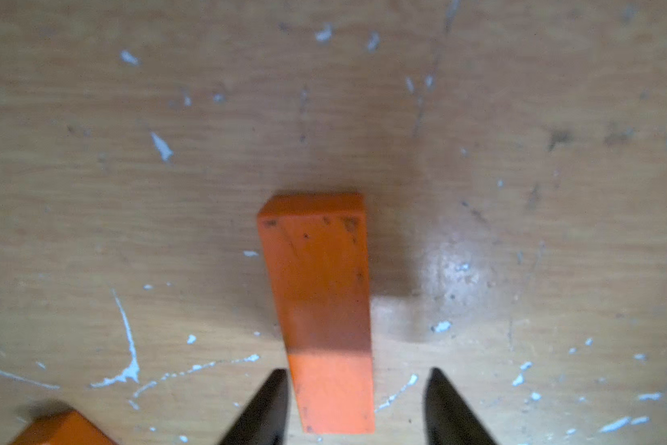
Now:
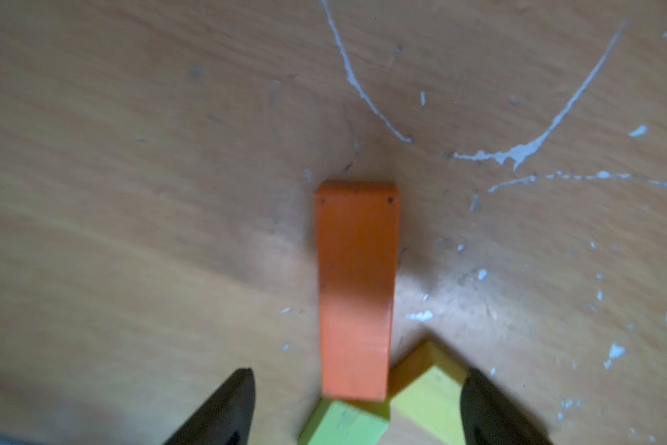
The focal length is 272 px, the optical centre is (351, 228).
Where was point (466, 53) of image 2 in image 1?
[37, 338]
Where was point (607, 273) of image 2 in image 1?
hidden
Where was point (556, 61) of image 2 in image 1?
[94, 323]
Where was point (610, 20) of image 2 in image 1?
[101, 293]
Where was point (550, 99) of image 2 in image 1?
[115, 342]
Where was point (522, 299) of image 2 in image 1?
hidden
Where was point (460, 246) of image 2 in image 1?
[152, 428]
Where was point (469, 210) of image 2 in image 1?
[135, 408]
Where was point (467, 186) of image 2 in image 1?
[119, 398]
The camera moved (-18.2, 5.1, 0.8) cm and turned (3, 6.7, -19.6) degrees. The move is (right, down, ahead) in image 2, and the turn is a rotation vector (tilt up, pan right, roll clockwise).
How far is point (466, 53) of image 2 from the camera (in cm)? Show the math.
In image 1: (37, 338)
Lens distortion: small, but non-square pixels can throw off triangulation
Depth by eye ~ 8.5 cm
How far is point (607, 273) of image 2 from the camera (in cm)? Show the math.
In image 1: hidden, so can't triangulate
Depth by eye ~ 10.8 cm
